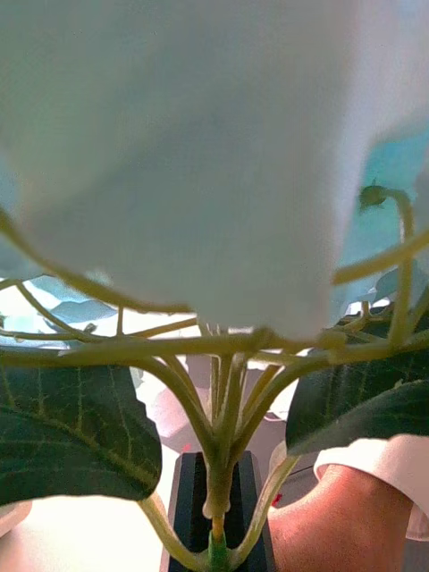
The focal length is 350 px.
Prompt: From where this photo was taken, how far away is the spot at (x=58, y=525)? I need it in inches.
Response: around 22.0 inches

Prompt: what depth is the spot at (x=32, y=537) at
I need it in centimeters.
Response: around 54.7 centimeters

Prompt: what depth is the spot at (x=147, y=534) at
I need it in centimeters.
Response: around 51.8 centimeters

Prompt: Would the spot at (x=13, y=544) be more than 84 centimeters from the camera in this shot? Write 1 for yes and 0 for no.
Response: 0

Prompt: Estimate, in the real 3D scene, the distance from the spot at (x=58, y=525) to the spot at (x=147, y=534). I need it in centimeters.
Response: around 15.7 centimeters

